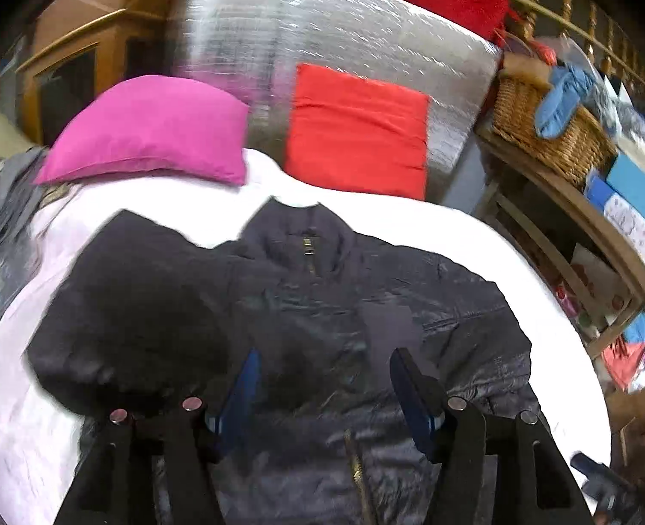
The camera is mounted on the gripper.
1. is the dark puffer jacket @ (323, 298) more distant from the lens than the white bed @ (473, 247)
No.
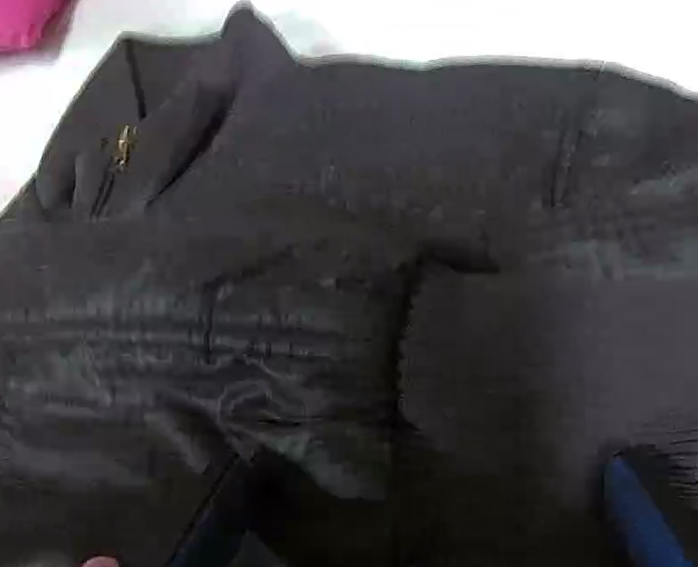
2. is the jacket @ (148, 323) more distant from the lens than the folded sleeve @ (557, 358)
Yes.
